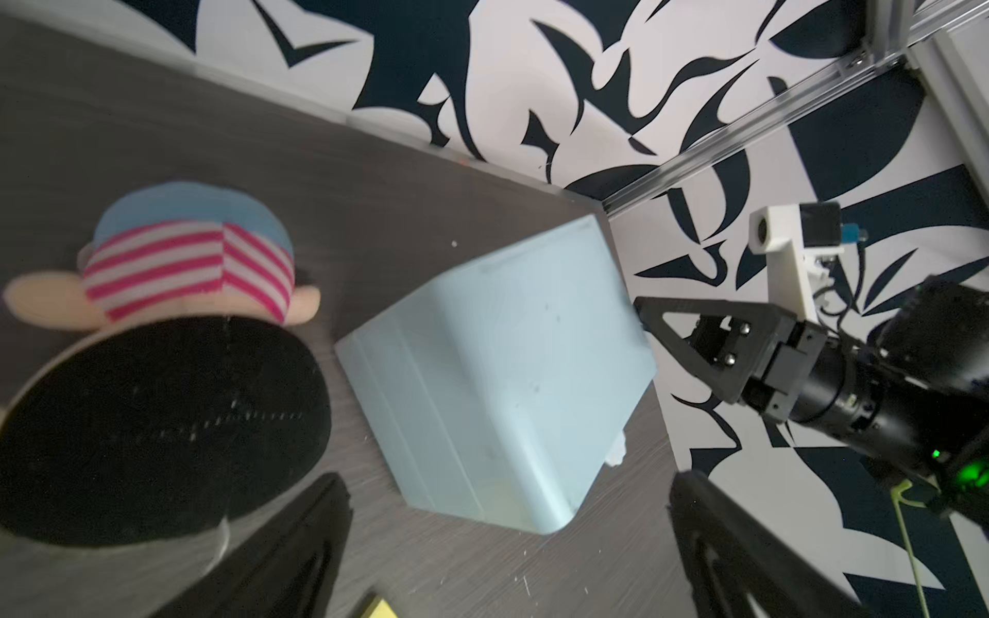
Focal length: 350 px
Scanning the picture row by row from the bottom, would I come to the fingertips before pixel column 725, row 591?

No.

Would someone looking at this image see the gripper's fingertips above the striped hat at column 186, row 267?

No.

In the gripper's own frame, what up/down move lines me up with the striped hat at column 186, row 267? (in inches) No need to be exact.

It's 1 in up in the gripper's frame.

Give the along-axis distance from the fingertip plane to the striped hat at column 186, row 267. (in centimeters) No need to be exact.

10 cm or so.

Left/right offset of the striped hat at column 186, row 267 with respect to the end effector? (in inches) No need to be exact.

My estimate is 6 in left.

